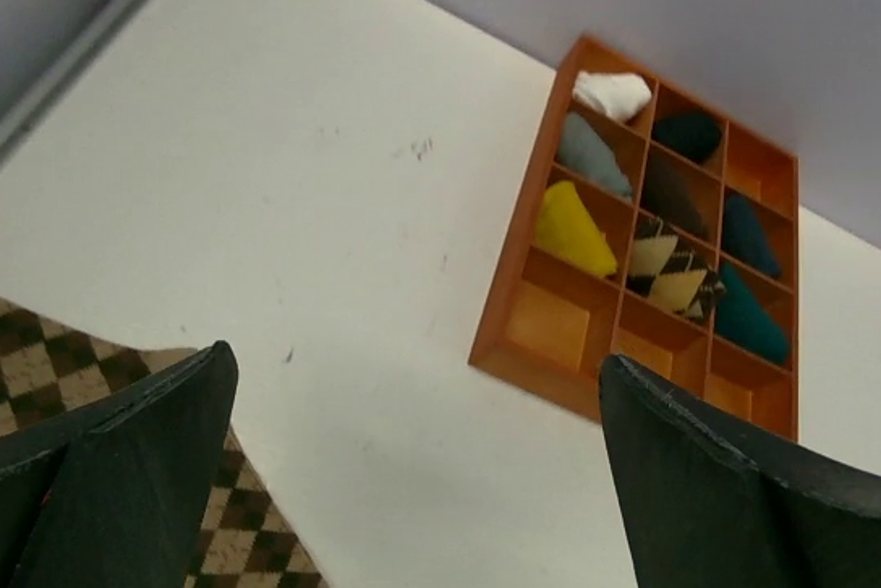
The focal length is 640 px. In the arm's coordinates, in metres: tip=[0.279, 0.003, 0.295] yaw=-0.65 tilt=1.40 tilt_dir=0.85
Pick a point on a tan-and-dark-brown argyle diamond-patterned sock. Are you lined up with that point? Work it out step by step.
Tan-and-dark-brown argyle diamond-patterned sock: at (7, 366)
Spot straight below the gripper: (262, 524)
Offset right in the image ~ -0.154 m
Offset up in the image ~ 0.074 m
Image right, in the arm's axes = (cos(yaw), sin(yaw)) = (cos(-0.65), sin(-0.65)) = (0.796, -0.605)
Image up, in the arm's axes = (-sin(yaw), cos(yaw)) = (0.605, 0.796)
Move = offset right * image right + offset up * image up = -0.154 * (0.796, -0.605) + 0.074 * (0.605, 0.796) = (-0.078, 0.152) m
Goal = tip + move = (0.279, 0.003) + (-0.078, 0.152) = (0.201, 0.155) m
Length of the move = sqrt((-0.078)**2 + 0.152**2) = 0.171 m
Lined up (within 0.02 m)? 0.171 >= 0.02, so no
